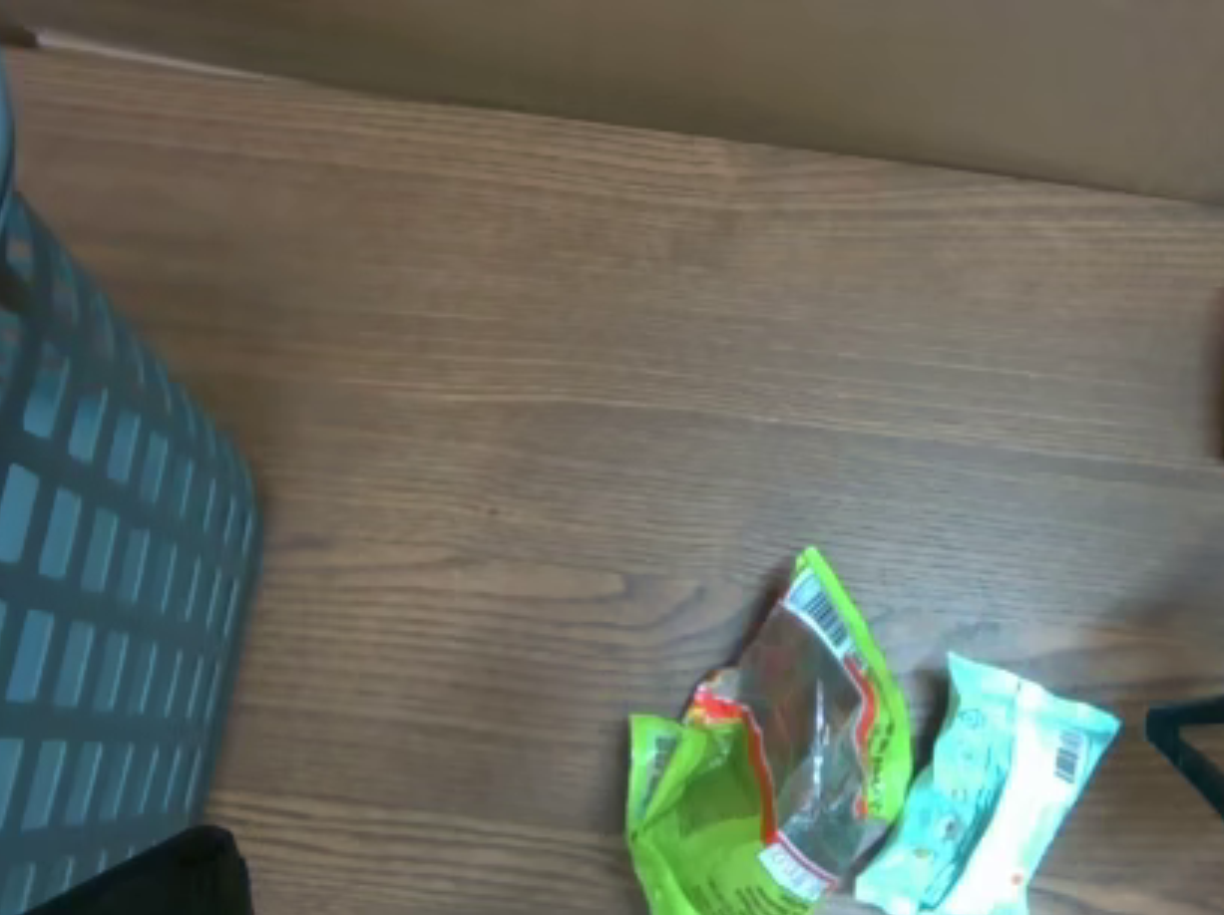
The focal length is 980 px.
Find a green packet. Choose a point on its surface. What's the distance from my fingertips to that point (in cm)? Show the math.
Where the fingertips would meet: at (738, 885), depth ~ 9.5 cm
Green packet: at (773, 775), depth ~ 40.8 cm
Ahead = object depth - fingertip depth = 40.8 - 9.5 = 31.3 cm
Right of the fingertips ~ 1.2 cm
Down from the fingertips ~ 6.4 cm
Straight-line distance = sqrt(ahead**2 + right**2 + down**2) = sqrt(31.3**2 + 1.2**2 + 6.4**2) = 32.0 cm
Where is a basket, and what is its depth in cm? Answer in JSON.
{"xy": [19, 497], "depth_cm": 26.8}
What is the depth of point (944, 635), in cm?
48.5
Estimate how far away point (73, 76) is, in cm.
53.8
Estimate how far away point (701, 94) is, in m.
0.53
